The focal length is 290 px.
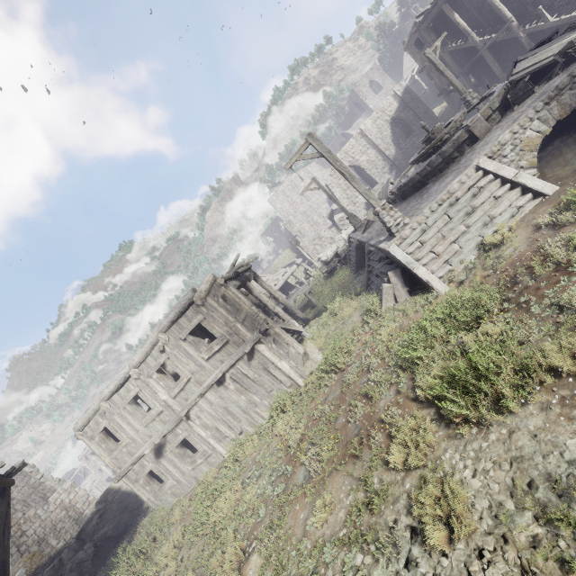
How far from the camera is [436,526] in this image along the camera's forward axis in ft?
12.4

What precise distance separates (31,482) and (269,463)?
25.2 m

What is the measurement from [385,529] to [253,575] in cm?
341

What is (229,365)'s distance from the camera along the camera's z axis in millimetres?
11148

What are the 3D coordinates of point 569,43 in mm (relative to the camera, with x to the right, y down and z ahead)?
(8797, -7643, 9008)

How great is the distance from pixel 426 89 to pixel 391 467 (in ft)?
166

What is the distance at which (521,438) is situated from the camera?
3859 millimetres

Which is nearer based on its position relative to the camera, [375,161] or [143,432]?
[143,432]

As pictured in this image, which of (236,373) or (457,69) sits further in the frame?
(457,69)

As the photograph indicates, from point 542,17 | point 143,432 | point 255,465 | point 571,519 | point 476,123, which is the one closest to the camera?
point 571,519

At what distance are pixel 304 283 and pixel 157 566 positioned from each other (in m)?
25.6

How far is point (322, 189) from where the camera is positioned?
19.9m

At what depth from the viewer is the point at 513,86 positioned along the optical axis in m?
10.8

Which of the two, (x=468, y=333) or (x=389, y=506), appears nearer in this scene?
(x=389, y=506)

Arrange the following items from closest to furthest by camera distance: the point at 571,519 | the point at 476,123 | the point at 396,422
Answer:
the point at 571,519, the point at 396,422, the point at 476,123

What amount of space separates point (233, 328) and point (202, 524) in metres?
6.07

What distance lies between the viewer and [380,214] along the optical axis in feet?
33.9

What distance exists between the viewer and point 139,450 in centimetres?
1263

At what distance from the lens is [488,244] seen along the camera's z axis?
796cm

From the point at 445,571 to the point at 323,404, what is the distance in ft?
18.0

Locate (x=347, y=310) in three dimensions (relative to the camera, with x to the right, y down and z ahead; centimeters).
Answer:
(272, 104, 1309)

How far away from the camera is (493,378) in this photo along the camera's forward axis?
174 inches

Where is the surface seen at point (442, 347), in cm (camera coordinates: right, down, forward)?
(336, 130, 627)
